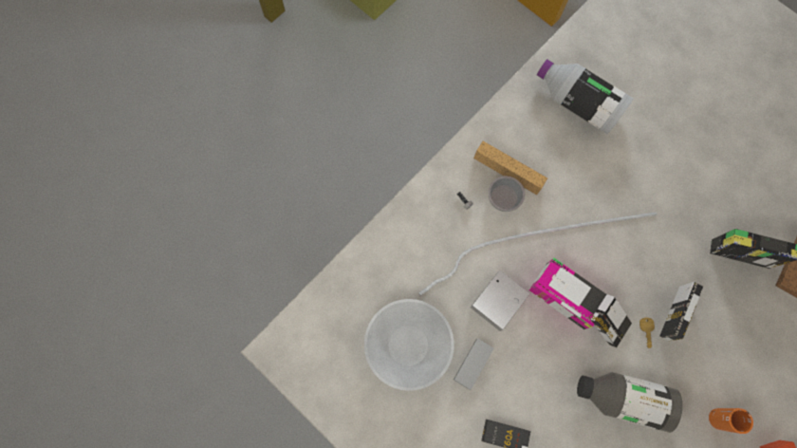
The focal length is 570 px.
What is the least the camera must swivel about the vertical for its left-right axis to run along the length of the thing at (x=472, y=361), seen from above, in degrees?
59
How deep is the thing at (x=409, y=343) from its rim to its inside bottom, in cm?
3
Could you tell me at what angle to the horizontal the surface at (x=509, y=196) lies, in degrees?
0
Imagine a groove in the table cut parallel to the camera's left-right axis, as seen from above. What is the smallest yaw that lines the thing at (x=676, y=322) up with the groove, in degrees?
61
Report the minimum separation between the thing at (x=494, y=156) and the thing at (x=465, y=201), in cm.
6
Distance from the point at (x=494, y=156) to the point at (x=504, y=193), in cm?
6
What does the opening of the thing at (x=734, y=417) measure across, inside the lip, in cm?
3
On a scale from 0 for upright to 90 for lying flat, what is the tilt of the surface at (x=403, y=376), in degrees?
43
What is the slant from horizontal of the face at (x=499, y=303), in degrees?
0
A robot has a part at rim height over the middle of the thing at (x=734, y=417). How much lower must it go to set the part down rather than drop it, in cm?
5
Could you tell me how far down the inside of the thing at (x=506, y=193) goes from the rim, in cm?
2
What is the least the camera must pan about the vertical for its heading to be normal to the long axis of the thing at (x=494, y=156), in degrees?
32
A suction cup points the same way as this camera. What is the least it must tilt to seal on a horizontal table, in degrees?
16
